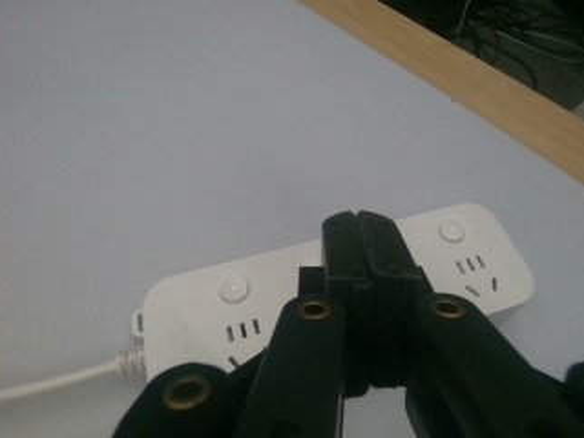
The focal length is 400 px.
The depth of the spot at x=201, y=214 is 10.5 inches.
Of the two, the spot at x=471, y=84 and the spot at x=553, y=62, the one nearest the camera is the spot at x=471, y=84.
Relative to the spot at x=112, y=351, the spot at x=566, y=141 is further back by 4.4 inches.
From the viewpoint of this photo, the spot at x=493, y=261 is 8.4 inches away.
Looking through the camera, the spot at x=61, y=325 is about 8.9 inches away.
